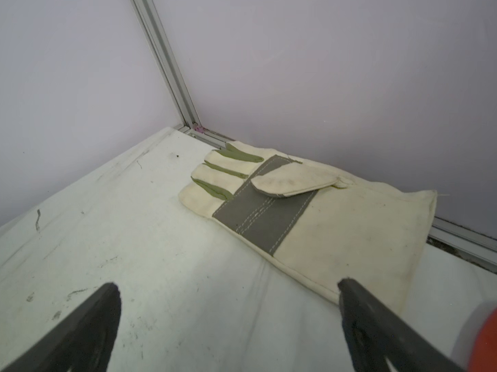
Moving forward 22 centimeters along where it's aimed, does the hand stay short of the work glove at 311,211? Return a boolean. false
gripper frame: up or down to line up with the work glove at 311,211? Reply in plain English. In the tool frame, pointing straight at the work glove at 311,211 requires the gripper to move down.
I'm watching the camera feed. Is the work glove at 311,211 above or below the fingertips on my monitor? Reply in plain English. In the 2D image, the work glove at 311,211 is above the fingertips.
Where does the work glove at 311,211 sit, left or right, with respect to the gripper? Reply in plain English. Relative to the gripper, the work glove at 311,211 is on the right.
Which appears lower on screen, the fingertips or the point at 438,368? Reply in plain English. In the image, the point at 438,368 appears lower than the fingertips.
